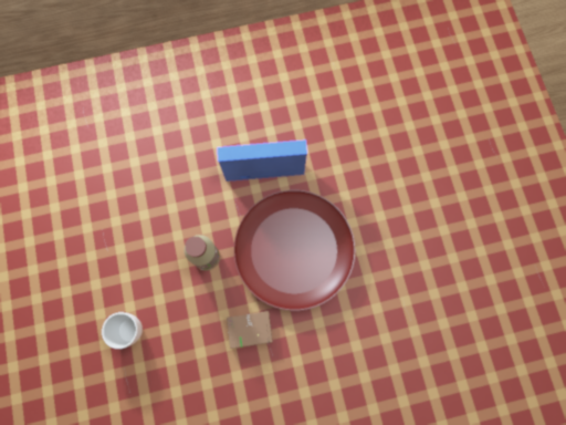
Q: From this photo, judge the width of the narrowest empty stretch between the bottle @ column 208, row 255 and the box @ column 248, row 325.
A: Approximately 84 mm
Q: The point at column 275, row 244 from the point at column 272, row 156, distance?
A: Approximately 156 mm
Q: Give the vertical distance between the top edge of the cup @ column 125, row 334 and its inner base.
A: Approximately 53 mm
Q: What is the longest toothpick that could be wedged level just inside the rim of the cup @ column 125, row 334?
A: Approximately 49 mm
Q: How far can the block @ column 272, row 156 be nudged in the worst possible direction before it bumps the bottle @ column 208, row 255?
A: Approximately 112 mm
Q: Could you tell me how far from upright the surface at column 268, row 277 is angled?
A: Approximately 88 degrees
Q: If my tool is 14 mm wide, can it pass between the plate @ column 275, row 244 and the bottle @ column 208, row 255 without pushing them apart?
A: Yes
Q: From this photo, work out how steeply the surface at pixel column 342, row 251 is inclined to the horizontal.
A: Approximately 26 degrees
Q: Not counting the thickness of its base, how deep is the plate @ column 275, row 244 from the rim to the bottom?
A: Approximately 20 mm
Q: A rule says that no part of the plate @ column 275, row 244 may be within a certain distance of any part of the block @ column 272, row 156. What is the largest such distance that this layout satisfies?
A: Approximately 32 mm
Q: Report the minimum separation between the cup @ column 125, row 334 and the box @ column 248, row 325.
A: Approximately 134 mm
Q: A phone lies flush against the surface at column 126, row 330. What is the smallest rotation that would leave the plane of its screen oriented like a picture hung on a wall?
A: Approximately 89 degrees
